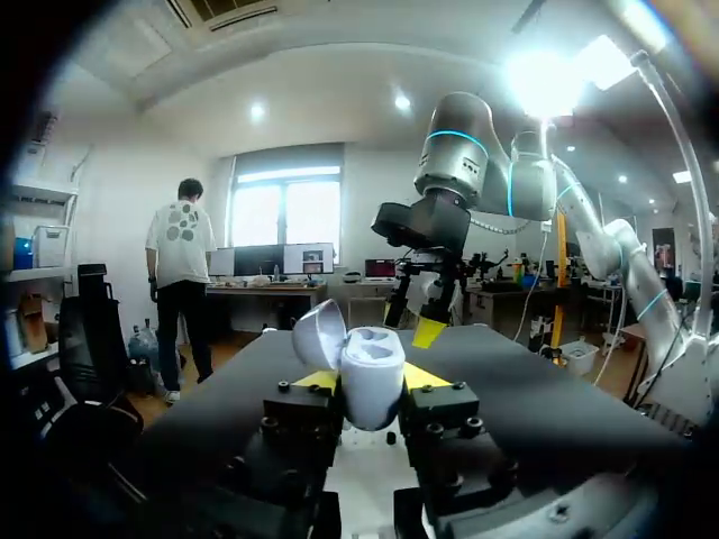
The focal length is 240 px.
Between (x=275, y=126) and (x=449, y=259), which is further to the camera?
(x=275, y=126)

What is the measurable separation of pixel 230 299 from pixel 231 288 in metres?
0.861

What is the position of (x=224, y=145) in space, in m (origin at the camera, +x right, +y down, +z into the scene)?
(-1.929, -1.710, 2.340)

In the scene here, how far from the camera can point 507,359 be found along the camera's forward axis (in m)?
0.413

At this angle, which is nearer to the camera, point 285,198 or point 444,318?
point 444,318

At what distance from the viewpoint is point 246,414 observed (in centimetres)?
25.2

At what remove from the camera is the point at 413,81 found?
5.428ft

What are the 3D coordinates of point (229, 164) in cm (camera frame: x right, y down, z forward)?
(-205.8, -161.7, 274.8)

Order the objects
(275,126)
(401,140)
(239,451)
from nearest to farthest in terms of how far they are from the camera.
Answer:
(239,451)
(275,126)
(401,140)

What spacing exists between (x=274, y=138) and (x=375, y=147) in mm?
1347

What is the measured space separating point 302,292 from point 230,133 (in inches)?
85.86

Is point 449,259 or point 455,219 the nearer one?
point 449,259

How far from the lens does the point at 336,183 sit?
2959 mm

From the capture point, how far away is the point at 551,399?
0.790ft

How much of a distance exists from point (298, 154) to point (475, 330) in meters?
3.128

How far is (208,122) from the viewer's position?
1810 millimetres

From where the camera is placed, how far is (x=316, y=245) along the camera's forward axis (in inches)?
102.17

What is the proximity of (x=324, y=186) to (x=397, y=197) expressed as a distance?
3.198 ft

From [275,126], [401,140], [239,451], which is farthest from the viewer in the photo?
[401,140]

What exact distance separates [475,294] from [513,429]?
157.0cm

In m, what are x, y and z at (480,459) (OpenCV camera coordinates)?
(0.032, 0.053, 0.047)

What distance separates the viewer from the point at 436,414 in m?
0.070

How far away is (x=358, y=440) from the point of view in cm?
21.9
